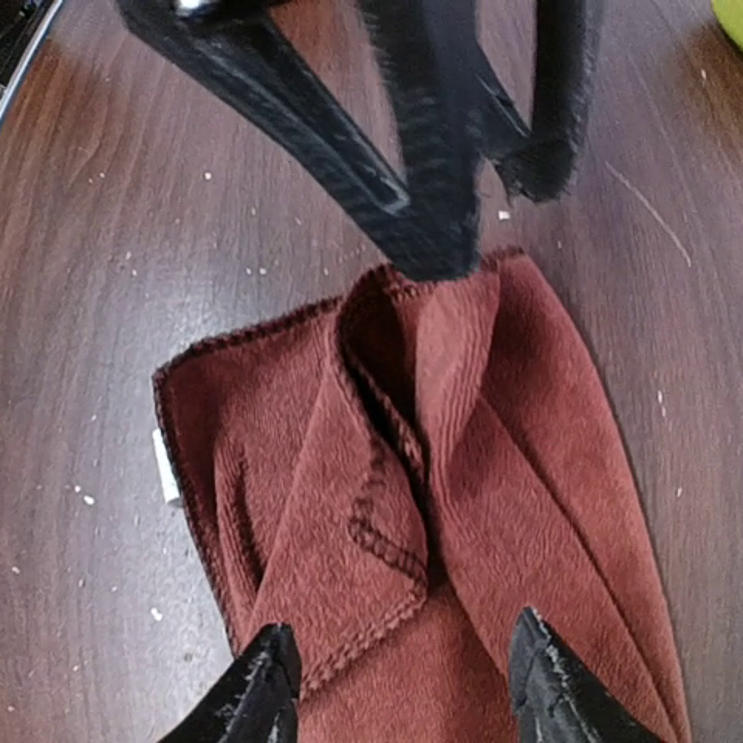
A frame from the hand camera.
<question>Needed: the hand-frame displacement taking the fingertips to the rust towel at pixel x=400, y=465.</question>
<answer>left 0.1 cm, up 1.6 cm and forward 4.1 cm</answer>
